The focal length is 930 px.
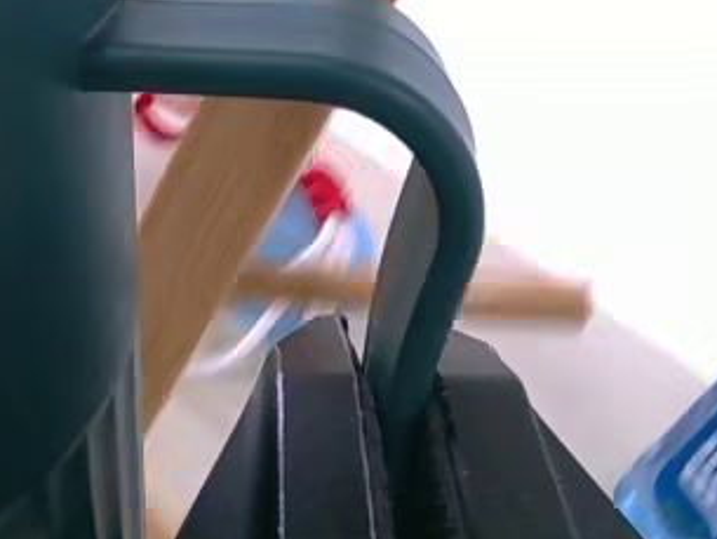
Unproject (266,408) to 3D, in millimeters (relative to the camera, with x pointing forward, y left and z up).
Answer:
(77, 8, -12)

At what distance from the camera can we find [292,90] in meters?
0.065

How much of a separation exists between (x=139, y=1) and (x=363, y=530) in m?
0.042

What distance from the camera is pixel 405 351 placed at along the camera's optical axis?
0.074 meters

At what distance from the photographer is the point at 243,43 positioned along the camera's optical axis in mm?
65

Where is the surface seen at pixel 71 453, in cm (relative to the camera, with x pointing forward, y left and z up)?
(7.4, 2.4, -1.5)

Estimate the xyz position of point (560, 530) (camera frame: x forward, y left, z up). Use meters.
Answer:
(0.066, -0.014, -0.018)

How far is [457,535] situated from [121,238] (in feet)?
0.116

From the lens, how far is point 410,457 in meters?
0.078

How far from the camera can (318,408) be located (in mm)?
75

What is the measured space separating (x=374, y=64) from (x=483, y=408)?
28mm

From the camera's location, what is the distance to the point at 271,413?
7.6 cm

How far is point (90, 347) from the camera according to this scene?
0.241ft

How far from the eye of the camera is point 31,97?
0.062m

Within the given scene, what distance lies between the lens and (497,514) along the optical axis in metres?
0.066
